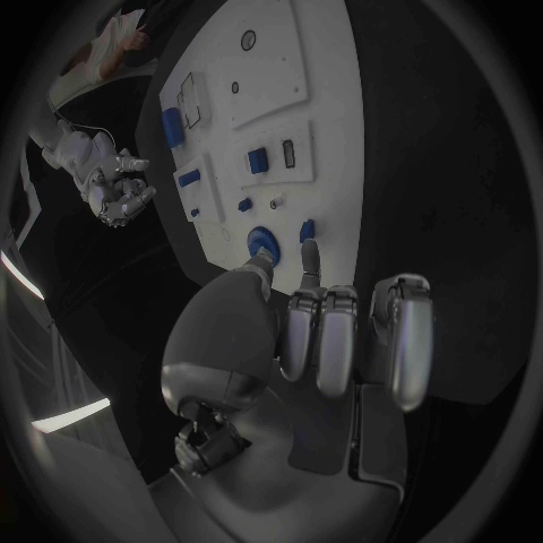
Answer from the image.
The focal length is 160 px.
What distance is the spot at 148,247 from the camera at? Around 113.4 cm.
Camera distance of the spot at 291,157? It's 14.7 cm away.
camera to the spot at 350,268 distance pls It's roughly 18.2 cm from the lens.
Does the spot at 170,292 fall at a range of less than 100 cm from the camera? No
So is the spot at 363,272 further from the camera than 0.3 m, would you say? No
